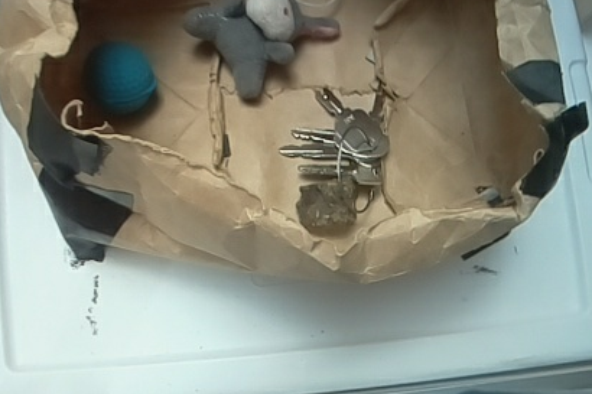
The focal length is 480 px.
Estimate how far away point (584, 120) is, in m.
0.169
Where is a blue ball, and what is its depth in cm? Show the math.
Pixel: (117, 69)
Edges: (105, 43), (133, 111)
Size in pixels = √((133 - 105)² + (111 - 43)²) = 74 px
Real size ≈ 4.2 cm
Distance from the camera = focal length · real size / size in pixels = 480 · 4.2 / 74 = 27.2 cm
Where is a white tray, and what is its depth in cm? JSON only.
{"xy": [127, 332], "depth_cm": 28.9}
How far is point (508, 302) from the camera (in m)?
0.284
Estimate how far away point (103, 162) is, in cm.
17.4
